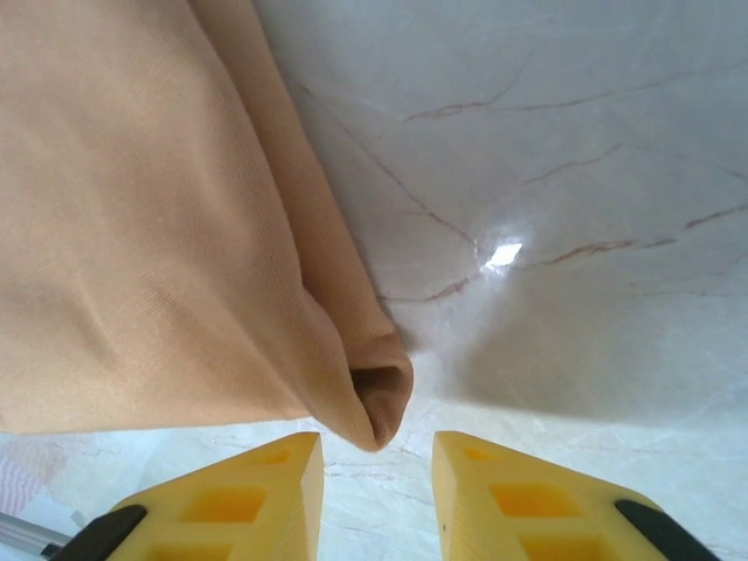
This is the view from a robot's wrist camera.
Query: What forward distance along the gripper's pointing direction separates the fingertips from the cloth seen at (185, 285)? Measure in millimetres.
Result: 10 millimetres.
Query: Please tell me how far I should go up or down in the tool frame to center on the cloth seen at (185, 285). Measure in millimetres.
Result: 33 millimetres up.
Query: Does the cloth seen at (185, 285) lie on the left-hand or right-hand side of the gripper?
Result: Left.
